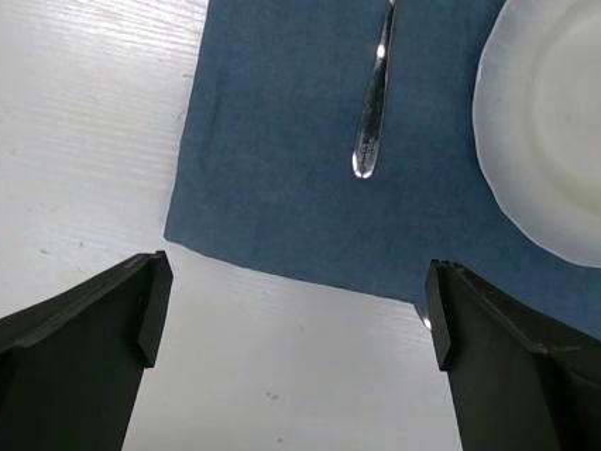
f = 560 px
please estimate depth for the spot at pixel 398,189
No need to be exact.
36 cm
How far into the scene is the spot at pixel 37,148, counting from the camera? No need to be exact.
35 cm
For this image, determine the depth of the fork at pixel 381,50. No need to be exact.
33 cm
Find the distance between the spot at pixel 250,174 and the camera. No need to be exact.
36 cm
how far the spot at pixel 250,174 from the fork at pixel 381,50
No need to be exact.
11 cm
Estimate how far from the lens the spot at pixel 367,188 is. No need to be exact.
36 cm
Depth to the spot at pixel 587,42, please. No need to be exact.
33 cm
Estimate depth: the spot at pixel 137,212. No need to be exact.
37 cm
